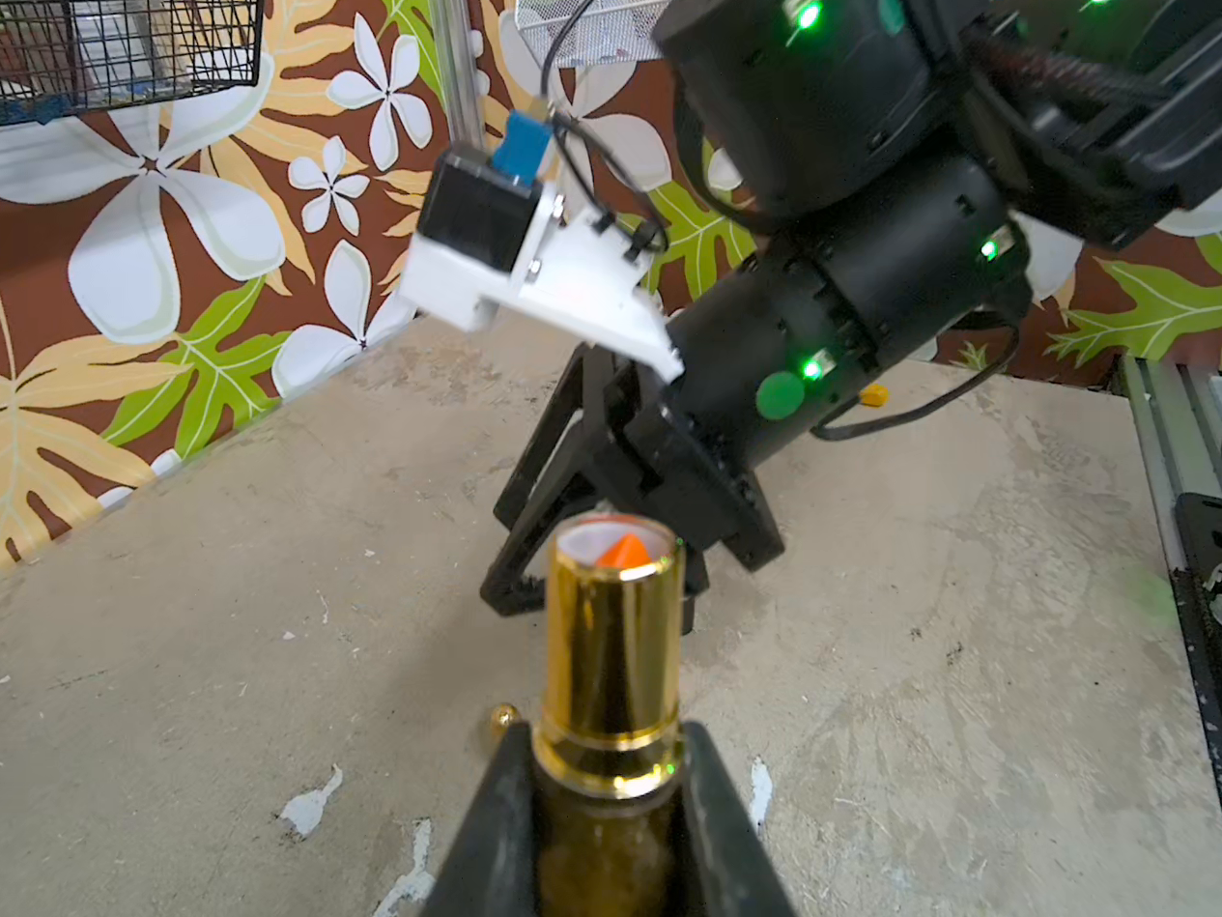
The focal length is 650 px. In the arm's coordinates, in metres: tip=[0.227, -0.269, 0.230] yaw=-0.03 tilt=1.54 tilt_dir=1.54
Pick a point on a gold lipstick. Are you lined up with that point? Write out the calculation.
Gold lipstick: pixel (610, 627)
Spot straight below the gripper: (611, 760)
Gap right in the picture ≈ 0.002 m
Gap up in the picture ≈ -0.009 m (as if seen from straight overhead; perspective puts the point's pixel above the landing spot)
Picture right, in the arm's axes = (cos(yaw), sin(yaw)) = (cos(-0.03), sin(-0.03)) = (1.000, -0.030)
Picture up, in the arm's axes = (-sin(yaw), cos(yaw)) = (0.030, 1.000)
Move = gap right × picture right + gap up × picture up = 0.002 × (1.000, -0.030) + (-0.009) × (0.030, 1.000) = (0.002, -0.009) m
New position = tip + move = (0.227, -0.269) + (0.002, -0.009) = (0.229, -0.278) m
Length of the move = √(0.002² + (-0.009)²) = 0.009 m
Lined up (within 0.02 m)? 0.009 < 0.02, so yes
